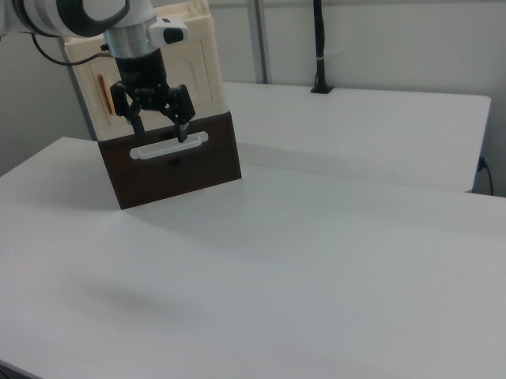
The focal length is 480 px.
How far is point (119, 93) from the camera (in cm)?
85.1
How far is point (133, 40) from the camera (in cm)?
73.9
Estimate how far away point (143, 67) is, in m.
0.772
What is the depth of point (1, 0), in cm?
66.6
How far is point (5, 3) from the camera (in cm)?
67.0
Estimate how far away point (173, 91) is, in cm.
79.8
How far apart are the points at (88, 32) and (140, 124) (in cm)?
25.4
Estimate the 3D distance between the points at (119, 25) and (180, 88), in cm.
13.8
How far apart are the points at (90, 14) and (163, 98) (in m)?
0.202
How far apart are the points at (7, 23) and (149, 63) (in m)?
0.205
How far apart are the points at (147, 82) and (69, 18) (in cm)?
17.5
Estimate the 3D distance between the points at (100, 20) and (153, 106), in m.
0.195
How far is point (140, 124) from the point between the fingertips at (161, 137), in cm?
4.9
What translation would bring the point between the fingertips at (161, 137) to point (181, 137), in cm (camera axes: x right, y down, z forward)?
4.1, 0.3, -3.0
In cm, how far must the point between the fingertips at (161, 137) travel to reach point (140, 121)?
5.1
